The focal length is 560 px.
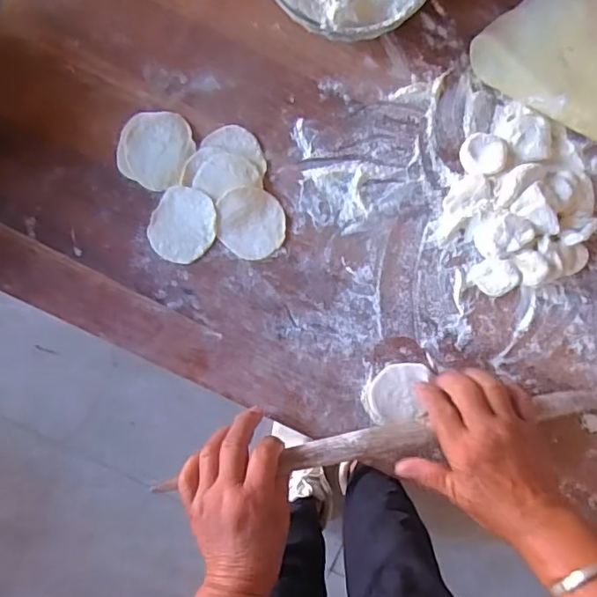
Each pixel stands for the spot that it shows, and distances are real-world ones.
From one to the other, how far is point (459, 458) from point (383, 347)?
0.384 ft

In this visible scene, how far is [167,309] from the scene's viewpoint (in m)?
0.508

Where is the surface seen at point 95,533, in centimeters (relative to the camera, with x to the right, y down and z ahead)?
(-43.3, 50.1, 118.6)

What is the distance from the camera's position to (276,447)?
45.6cm

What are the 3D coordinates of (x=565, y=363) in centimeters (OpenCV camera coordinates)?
(23.9, 5.8, 49.7)

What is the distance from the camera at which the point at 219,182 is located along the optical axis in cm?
49.2

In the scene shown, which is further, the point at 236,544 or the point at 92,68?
the point at 92,68

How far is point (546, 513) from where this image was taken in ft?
1.325

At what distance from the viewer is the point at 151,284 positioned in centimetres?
50.7

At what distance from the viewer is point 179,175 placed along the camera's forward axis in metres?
0.495

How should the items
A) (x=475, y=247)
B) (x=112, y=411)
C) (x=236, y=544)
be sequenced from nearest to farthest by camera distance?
(x=236, y=544), (x=475, y=247), (x=112, y=411)

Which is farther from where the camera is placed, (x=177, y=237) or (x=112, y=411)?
(x=112, y=411)

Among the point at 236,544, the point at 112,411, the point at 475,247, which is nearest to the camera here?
the point at 236,544

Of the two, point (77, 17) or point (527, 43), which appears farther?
point (77, 17)

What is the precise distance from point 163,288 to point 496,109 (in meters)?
0.333

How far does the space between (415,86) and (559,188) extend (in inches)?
5.95

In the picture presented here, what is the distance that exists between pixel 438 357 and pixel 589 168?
20.9 centimetres

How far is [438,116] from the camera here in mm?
486

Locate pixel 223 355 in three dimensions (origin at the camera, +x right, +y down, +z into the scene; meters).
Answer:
(-0.069, 0.052, 0.508)

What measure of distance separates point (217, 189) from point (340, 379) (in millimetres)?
203

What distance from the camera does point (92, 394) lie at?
114.2 centimetres

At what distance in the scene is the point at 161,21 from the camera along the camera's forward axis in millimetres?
488

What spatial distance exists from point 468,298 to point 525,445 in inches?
5.26
